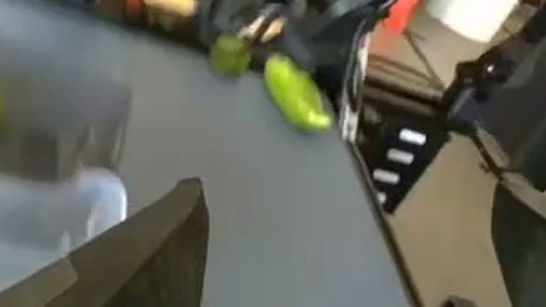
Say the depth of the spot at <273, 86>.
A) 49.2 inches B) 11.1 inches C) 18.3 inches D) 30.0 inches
D) 30.0 inches
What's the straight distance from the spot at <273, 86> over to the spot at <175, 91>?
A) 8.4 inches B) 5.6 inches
B) 5.6 inches
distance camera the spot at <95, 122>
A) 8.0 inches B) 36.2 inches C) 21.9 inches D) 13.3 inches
C) 21.9 inches
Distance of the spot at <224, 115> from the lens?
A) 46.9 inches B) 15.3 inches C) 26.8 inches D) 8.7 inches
C) 26.8 inches
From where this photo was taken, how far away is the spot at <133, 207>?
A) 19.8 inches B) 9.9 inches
A) 19.8 inches
